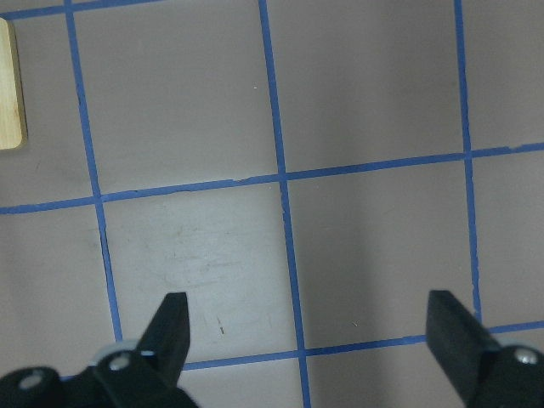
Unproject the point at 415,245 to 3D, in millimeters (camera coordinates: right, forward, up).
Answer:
(181, 510, -54)

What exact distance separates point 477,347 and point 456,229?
17.43 inches

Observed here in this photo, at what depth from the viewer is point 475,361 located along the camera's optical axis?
0.11m

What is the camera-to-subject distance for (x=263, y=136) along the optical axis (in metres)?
0.50

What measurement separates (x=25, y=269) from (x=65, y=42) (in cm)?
29.3

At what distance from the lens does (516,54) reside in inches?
20.05

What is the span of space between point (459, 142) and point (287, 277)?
0.924 feet

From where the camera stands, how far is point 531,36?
1.670 ft

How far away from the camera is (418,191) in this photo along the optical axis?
1.666 feet

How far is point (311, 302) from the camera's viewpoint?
50.9 cm

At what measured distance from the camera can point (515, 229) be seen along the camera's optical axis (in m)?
0.51

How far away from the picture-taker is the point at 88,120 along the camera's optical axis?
1.623 feet

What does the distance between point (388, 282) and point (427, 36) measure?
1.045 ft

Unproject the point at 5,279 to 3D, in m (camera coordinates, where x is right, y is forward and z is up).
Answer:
(-0.345, 0.500, -0.097)

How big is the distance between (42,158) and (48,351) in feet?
0.81

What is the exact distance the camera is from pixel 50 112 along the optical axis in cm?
49.3

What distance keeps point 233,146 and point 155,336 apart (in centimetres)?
40.3

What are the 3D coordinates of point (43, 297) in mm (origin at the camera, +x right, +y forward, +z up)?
(-297, 502, -120)
